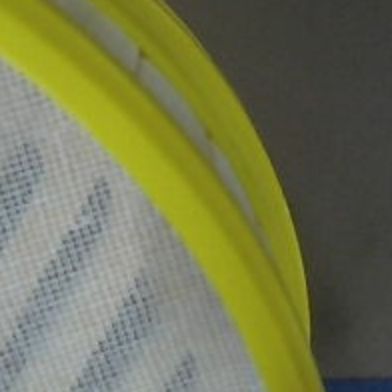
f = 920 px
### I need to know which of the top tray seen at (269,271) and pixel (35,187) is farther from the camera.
pixel (35,187)

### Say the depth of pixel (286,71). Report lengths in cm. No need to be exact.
about 24 centimetres

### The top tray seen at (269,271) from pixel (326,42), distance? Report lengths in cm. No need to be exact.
about 13 centimetres

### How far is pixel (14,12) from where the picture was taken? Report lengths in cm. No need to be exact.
about 11 centimetres

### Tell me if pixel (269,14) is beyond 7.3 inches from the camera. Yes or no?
yes

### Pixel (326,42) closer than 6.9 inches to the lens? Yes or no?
no

